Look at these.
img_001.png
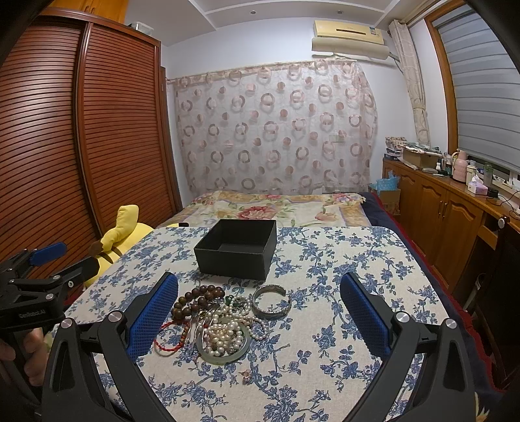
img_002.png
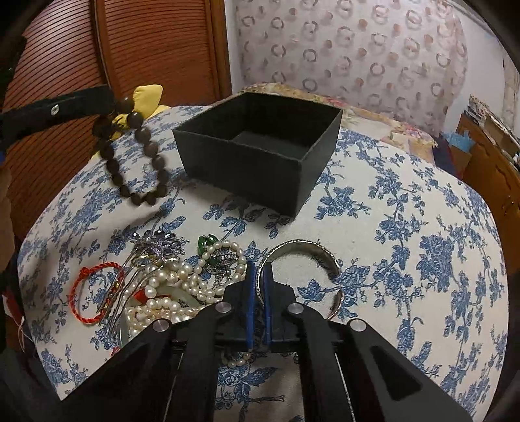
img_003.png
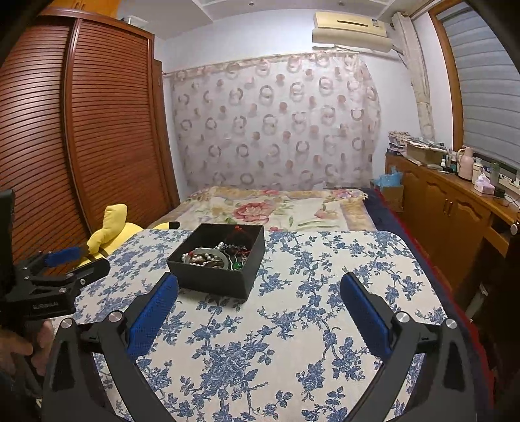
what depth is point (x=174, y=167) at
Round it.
The picture puts point (x=174, y=167) at a depth of 86 inches.
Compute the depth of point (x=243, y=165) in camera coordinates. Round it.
The estimated depth of point (x=243, y=165) from the camera is 86 inches.
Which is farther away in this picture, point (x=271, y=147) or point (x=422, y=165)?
Depth comparison of point (x=271, y=147) and point (x=422, y=165): the farther is point (x=271, y=147).
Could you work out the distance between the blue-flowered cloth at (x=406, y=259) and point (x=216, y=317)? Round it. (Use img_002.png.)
Measured in 3D, the distance from the blue-flowered cloth at (x=406, y=259) to point (x=216, y=317) is 6 inches.
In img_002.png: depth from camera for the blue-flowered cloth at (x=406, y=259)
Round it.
From the look of it, the blue-flowered cloth at (x=406, y=259) is 5 inches from the camera.
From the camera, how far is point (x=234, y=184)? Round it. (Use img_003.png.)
The camera sees point (x=234, y=184) at a depth of 90 inches.
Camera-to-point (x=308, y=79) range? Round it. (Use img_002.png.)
Point (x=308, y=79) is at a depth of 63 inches.
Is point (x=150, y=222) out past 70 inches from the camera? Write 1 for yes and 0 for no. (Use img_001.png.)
0
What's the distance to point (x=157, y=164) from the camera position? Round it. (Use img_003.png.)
The distance from the camera to point (x=157, y=164) is 50 inches.
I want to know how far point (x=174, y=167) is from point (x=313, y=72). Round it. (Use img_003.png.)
Between point (x=174, y=167) and point (x=313, y=72), the distance is 75 inches.
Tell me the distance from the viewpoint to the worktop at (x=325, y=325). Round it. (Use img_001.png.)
The camera is separated from the worktop at (x=325, y=325) by 9 inches.
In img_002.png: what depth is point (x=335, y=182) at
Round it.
Seen from the camera, point (x=335, y=182) lies at a depth of 7 inches.
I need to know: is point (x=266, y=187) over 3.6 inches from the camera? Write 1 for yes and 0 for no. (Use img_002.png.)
1
